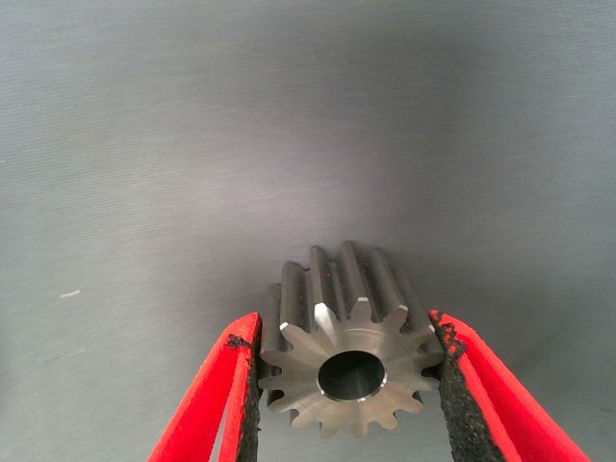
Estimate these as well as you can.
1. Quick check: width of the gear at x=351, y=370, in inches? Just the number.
1.5
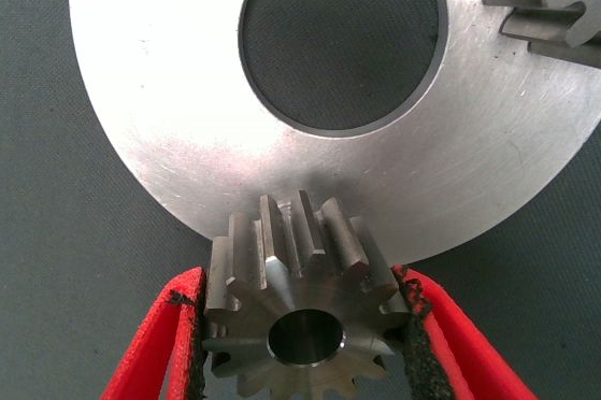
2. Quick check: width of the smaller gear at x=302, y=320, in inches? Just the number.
1.5
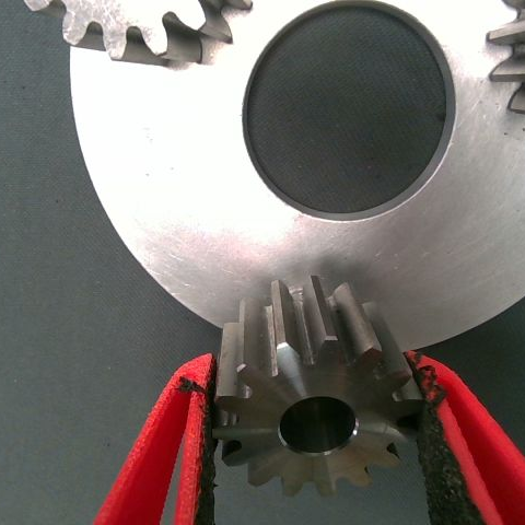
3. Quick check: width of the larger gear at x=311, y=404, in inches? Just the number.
1.5
